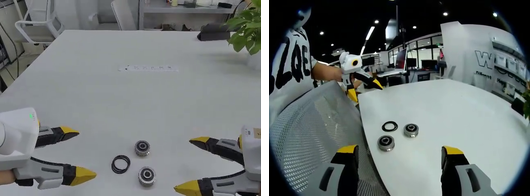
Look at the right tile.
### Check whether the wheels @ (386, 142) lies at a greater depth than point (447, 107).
No.

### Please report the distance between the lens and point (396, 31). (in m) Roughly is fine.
Approximately 0.47 meters.

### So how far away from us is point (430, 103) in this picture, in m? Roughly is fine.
Approximately 0.40 meters.

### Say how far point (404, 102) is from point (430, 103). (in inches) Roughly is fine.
approx 5 inches

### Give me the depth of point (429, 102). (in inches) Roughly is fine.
16 inches.

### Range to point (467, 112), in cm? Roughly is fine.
I'd estimate 30 centimeters.

